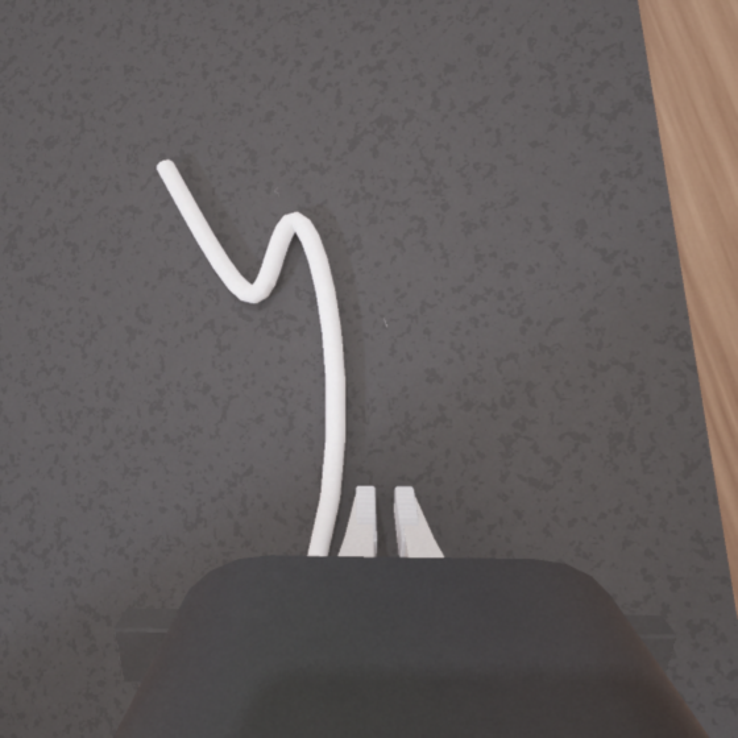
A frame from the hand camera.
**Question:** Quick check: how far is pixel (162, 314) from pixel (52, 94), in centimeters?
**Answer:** 11.5 cm.

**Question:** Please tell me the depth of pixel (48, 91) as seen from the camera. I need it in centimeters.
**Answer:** 19.4 cm.

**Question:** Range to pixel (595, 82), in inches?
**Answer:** 6.2 in.

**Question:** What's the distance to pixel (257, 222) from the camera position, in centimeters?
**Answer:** 17.3 cm.

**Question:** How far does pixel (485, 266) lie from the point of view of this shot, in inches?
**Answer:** 6.2 in.

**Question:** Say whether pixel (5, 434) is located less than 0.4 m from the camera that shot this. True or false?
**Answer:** True.

